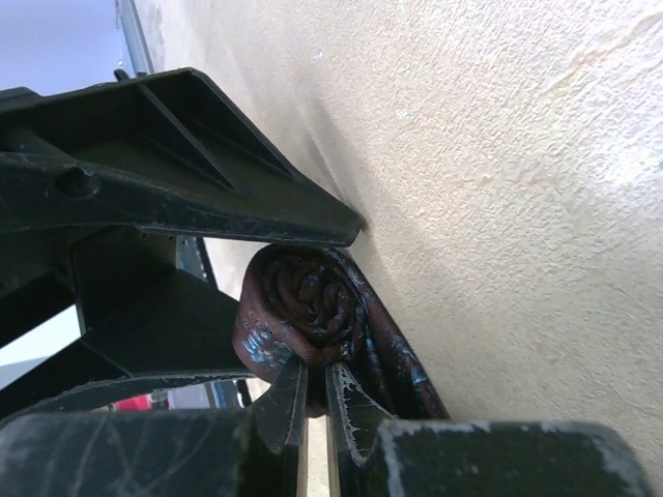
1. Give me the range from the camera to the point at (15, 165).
0.098 m
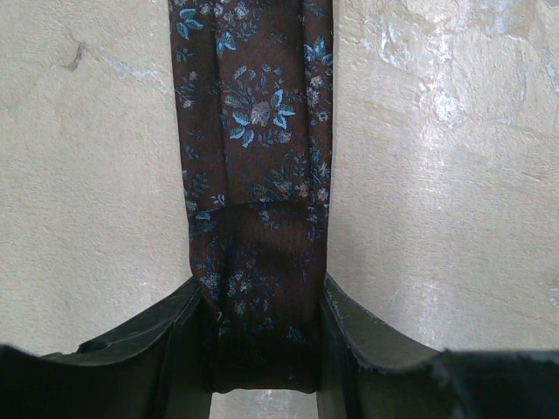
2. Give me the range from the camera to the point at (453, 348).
0.156 m
